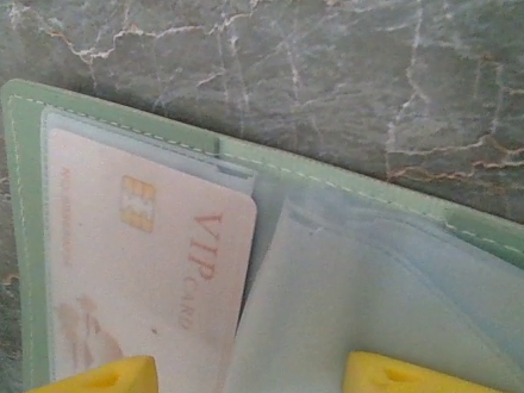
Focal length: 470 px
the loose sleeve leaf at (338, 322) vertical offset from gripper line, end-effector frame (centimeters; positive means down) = -1.1
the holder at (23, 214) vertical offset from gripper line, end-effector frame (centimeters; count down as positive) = -0.8
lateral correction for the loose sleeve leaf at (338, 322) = right
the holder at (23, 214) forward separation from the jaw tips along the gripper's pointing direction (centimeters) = 5.2
